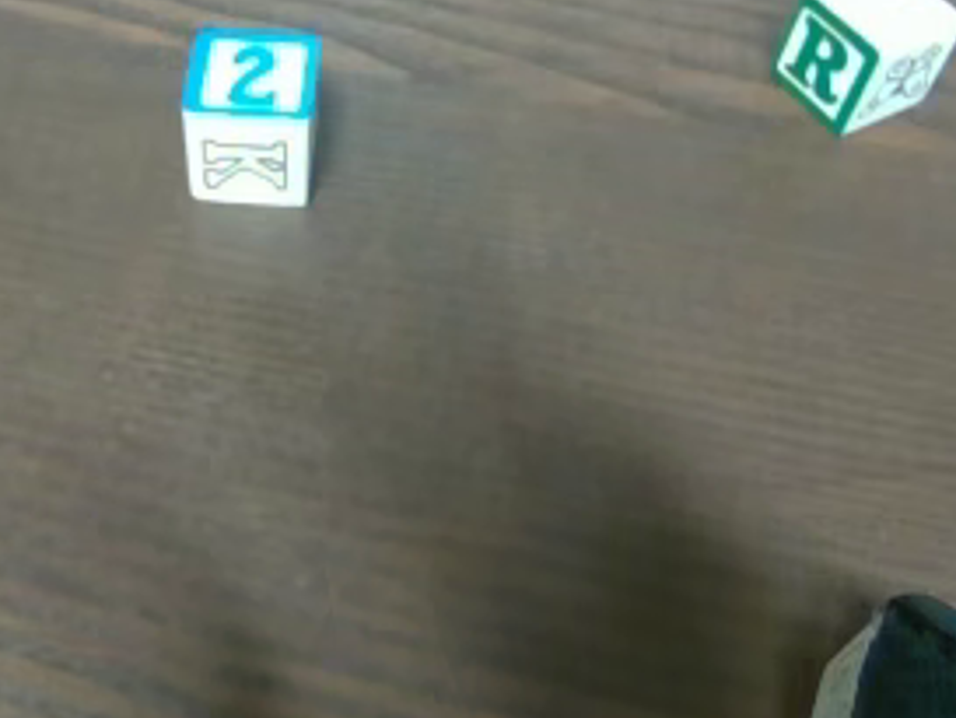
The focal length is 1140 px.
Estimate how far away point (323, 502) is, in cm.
23.0
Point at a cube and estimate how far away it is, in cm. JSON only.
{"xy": [877, 26], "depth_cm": 28.3}
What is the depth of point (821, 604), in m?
0.220
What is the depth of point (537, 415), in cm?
24.5
